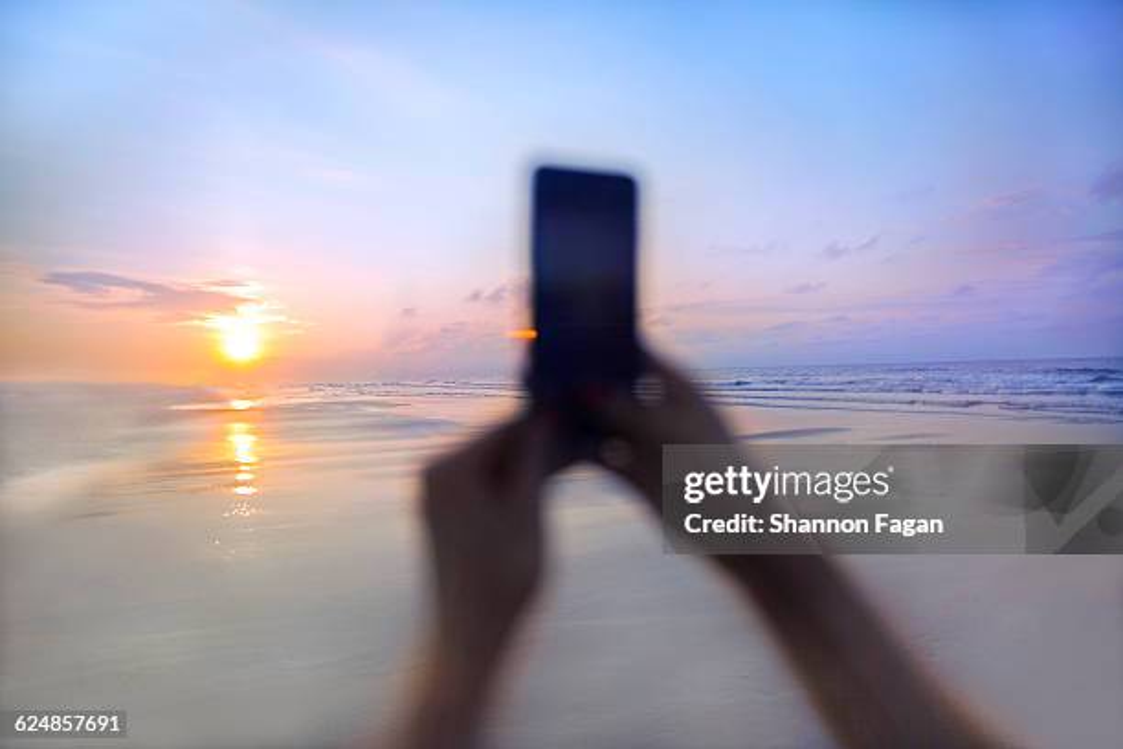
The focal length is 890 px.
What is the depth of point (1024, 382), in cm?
79.0
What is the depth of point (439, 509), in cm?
55.5
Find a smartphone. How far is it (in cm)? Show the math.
Location: (582, 283)
Edge pixels: (582, 397), (584, 171)
Apparent size = sqrt((584 - 582)**2 + (397 - 171)**2) = 226 px
Physical size ~ 14.0 cm
Distance = focal length * physical size / apparent size = 890 * 14.0 / 226 = 55.1 cm
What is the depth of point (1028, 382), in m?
0.794
